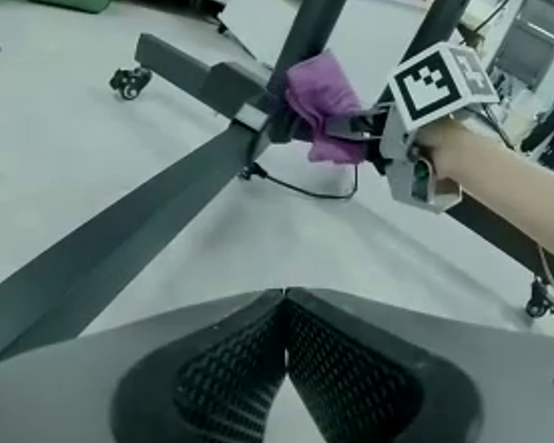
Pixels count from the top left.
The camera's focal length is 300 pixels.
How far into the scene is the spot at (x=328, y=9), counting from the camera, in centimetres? About 29 centimetres from the camera.
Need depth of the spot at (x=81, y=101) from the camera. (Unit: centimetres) About 42 centimetres.
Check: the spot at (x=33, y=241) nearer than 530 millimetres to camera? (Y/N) Y
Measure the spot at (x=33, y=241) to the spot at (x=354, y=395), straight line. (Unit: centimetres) 29 centimetres
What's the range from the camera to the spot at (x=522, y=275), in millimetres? Depth: 570 millimetres.
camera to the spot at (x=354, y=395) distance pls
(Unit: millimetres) 85 millimetres.
